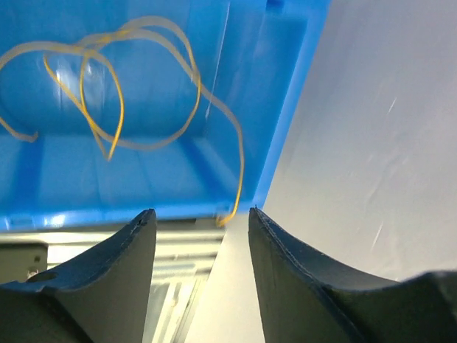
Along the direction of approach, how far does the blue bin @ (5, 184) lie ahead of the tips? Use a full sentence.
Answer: The along-axis distance from the fingertips to the blue bin @ (5, 184) works out to 5.1 centimeters.
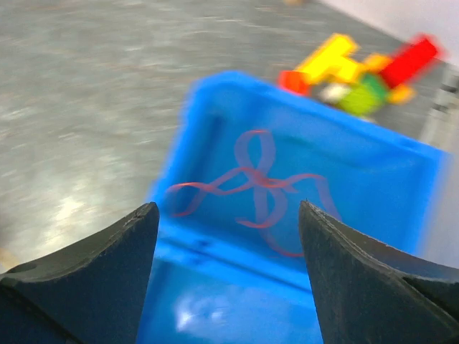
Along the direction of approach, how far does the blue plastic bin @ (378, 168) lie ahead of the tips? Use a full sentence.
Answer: The along-axis distance from the fingertips to the blue plastic bin @ (378, 168) works out to 13.6 centimeters.
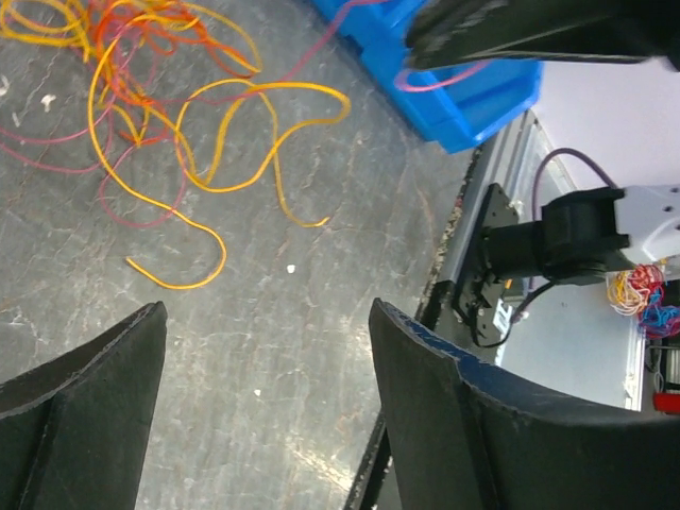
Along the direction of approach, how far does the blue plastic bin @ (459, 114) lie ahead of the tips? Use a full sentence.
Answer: The along-axis distance from the fingertips to the blue plastic bin @ (459, 114) works out to 32.3 centimeters.
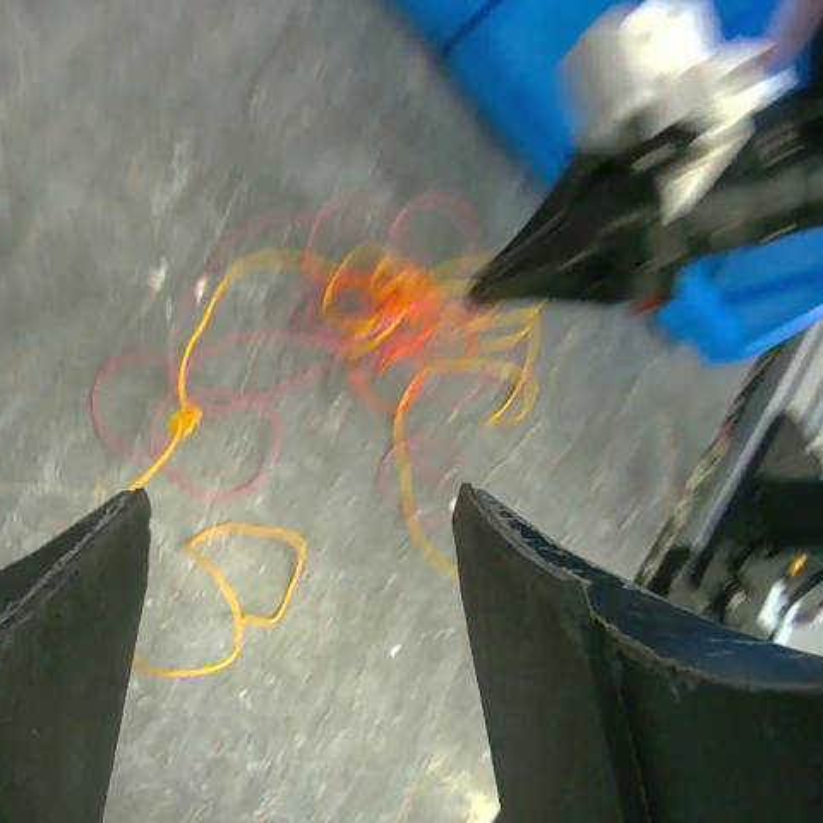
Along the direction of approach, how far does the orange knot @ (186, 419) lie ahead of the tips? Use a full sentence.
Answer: The along-axis distance from the fingertips to the orange knot @ (186, 419) works out to 16.7 centimeters.
